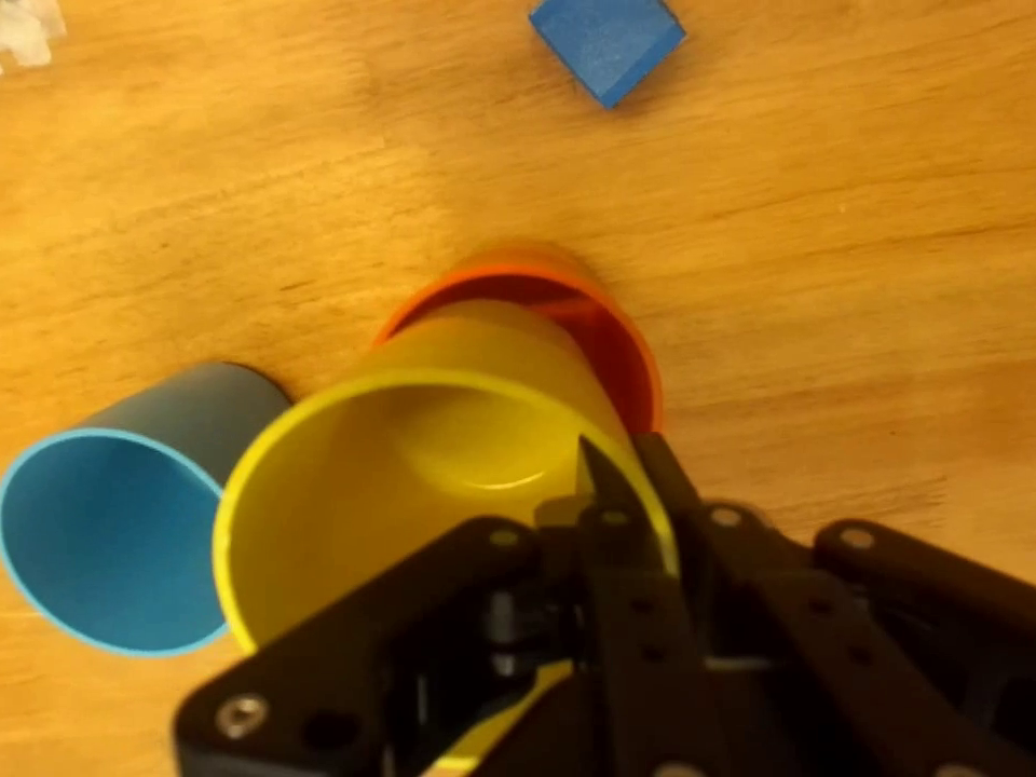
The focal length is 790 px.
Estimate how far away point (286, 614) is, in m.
0.16
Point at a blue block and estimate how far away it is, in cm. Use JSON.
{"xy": [614, 36], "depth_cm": 21.5}
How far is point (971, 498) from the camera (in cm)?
29.0
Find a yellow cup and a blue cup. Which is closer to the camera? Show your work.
Yellow cup: at (432, 444), depth ≈ 21.0 cm
Blue cup: at (110, 489), depth ≈ 26.9 cm
Depths: 21.0 < 26.9
Closer: yellow cup
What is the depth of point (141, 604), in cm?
25.5
